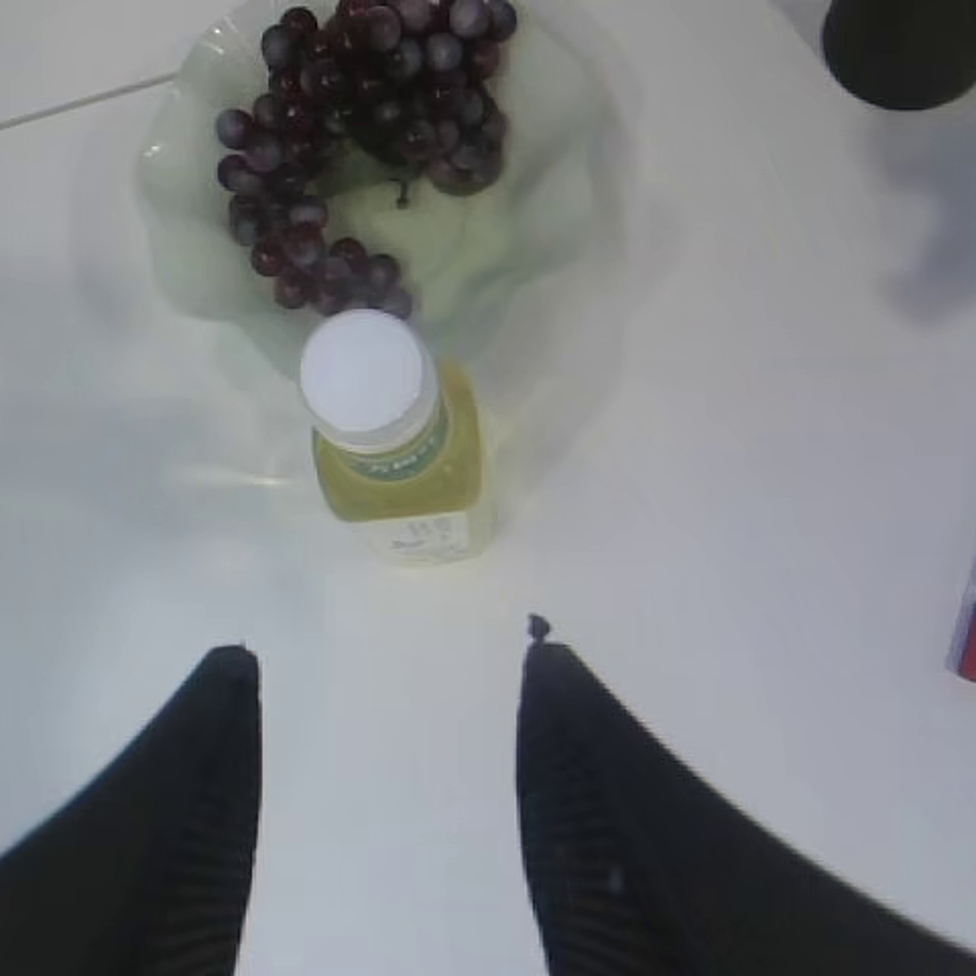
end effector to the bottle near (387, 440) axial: 0.176 meters
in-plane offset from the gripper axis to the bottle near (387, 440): 0.002 meters right and 0.029 meters down
